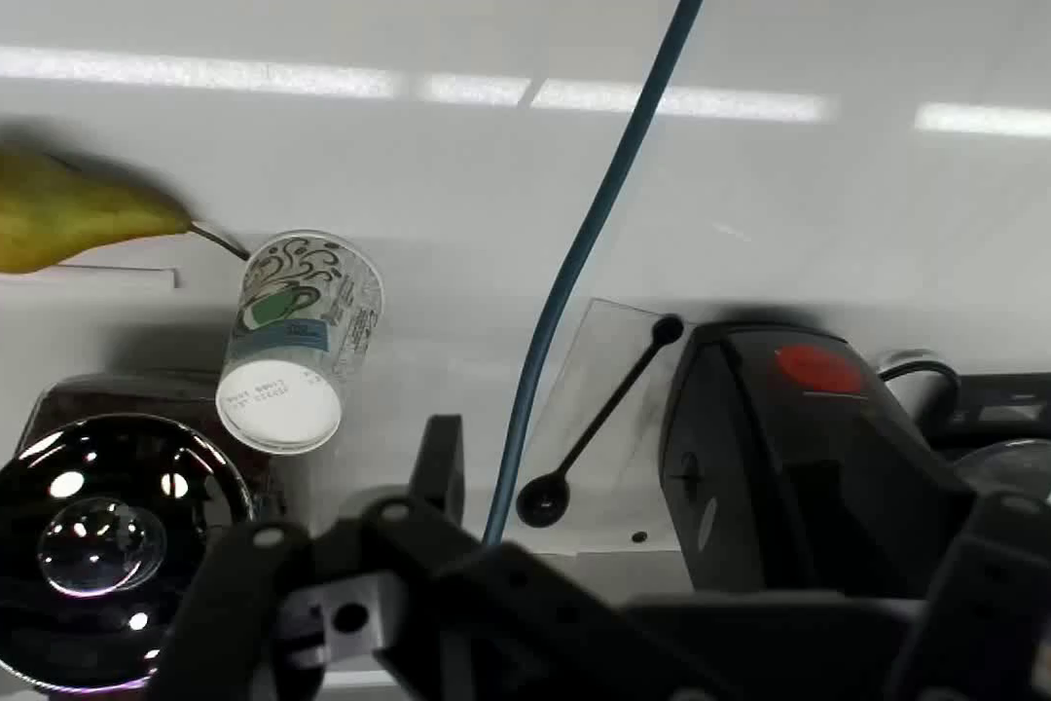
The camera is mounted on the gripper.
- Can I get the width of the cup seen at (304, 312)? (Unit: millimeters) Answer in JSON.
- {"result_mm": 68}
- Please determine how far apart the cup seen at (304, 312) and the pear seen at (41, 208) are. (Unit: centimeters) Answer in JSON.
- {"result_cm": 13}
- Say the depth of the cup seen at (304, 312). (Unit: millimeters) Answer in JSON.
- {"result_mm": 368}
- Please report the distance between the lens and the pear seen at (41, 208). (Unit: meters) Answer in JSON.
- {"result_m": 0.35}
